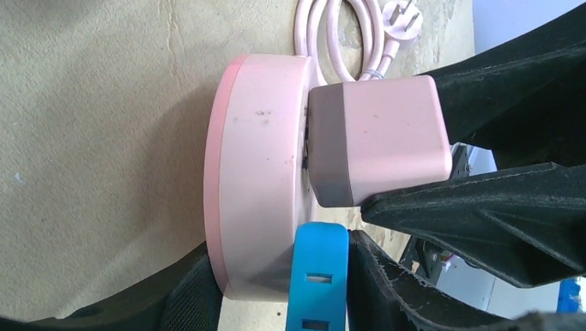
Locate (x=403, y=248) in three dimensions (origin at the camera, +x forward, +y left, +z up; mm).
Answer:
(406, -125, -93)

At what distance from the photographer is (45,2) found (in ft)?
0.41

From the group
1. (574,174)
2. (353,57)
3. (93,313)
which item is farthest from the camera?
(353,57)

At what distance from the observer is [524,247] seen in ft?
0.44

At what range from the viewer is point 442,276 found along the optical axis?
0.51m

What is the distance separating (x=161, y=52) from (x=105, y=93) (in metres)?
0.03

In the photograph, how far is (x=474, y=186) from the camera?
109mm

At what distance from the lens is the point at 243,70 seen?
0.400 ft

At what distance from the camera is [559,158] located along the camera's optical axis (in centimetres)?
14.3

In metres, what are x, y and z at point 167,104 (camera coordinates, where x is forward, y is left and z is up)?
(0.160, 0.053, 0.026)

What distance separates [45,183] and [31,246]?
0.071 feet

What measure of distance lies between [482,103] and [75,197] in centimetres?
15.7

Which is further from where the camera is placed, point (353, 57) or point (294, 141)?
point (353, 57)

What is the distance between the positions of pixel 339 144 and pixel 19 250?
0.360 ft

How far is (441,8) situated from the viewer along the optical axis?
1.405 feet

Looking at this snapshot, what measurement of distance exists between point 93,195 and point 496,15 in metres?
0.64

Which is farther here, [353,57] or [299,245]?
[353,57]

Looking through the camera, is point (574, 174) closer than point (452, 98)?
Yes

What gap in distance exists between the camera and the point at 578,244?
0.12 m

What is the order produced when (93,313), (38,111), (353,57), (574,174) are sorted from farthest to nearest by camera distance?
(353,57), (38,111), (574,174), (93,313)

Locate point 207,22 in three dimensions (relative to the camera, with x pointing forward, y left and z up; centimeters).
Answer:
(17.3, 3.9, 6.6)

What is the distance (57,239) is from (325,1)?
201mm

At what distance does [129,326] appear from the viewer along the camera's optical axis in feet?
0.21
